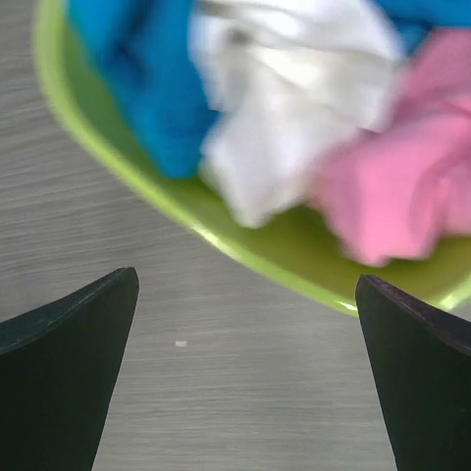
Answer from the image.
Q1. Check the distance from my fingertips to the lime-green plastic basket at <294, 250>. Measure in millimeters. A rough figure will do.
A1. 91

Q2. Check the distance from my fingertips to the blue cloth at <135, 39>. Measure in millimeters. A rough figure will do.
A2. 138

